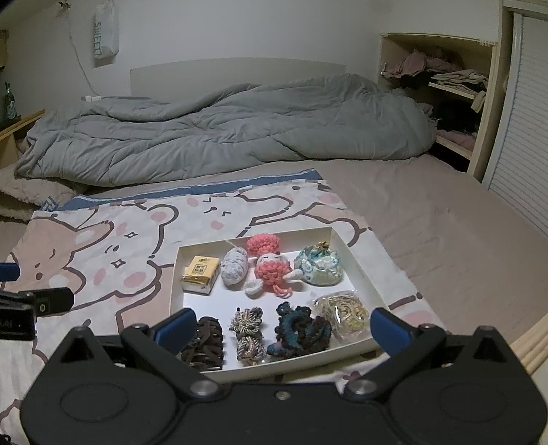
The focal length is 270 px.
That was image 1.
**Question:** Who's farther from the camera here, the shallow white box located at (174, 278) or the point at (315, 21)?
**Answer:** Comparing the shallow white box located at (174, 278) with the point at (315, 21), the object at greater depth is the point at (315, 21).

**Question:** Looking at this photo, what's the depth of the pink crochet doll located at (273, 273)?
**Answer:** From the viewpoint of this photo, the pink crochet doll located at (273, 273) is 452 millimeters away.

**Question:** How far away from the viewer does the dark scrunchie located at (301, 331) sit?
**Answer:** The camera sees the dark scrunchie located at (301, 331) at a depth of 338 millimeters.

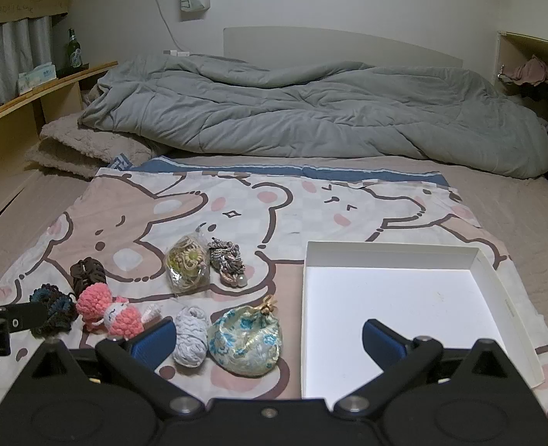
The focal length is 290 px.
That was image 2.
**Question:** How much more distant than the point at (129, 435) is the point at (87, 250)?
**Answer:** Behind the point at (129, 435), at a greater camera distance, sits the point at (87, 250), by 458 millimeters.

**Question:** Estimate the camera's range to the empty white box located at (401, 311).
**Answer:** From the viewpoint of this photo, the empty white box located at (401, 311) is 376 millimeters away.

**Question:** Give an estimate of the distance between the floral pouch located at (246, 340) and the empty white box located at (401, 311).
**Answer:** The estimated distance from the empty white box located at (401, 311) to the floral pouch located at (246, 340) is 227 millimeters.

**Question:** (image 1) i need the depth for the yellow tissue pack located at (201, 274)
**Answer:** From the lens, the yellow tissue pack located at (201, 274) is about 468 millimeters away.

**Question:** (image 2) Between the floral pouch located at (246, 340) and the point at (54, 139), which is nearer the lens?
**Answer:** Of the point at (54, 139) and the floral pouch located at (246, 340), the camera is closer to the floral pouch located at (246, 340).

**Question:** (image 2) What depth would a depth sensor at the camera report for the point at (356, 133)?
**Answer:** From where the picture was taken, the point at (356, 133) is about 846 millimeters away.

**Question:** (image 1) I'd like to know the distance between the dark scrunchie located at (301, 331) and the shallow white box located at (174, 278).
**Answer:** The real-world distance between the dark scrunchie located at (301, 331) and the shallow white box located at (174, 278) is approximately 239 millimeters.

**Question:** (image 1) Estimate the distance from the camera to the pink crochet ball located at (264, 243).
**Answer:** The distance between the lens and the pink crochet ball located at (264, 243) is 498 millimeters.

